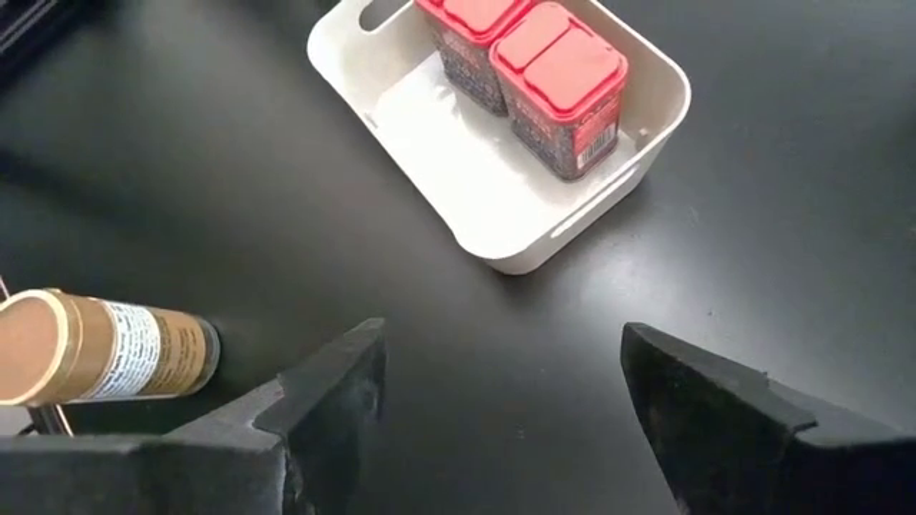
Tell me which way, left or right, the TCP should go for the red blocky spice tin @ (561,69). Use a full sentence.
The red blocky spice tin @ (561,69) is positioned to the gripper's right.
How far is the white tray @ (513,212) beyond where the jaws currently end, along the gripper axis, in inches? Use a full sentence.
The approach-axis offset between the TCP and the white tray @ (513,212) is 8.0 in.
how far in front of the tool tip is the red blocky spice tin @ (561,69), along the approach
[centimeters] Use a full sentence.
To be level with the red blocky spice tin @ (561,69), the gripper must still advance 15.7 cm.
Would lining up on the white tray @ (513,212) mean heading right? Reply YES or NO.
YES
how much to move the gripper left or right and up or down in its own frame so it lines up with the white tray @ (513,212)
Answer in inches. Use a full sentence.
The alignment correction needed for the white tray @ (513,212) in the tool frame is 0.9 in right and 0.9 in down.
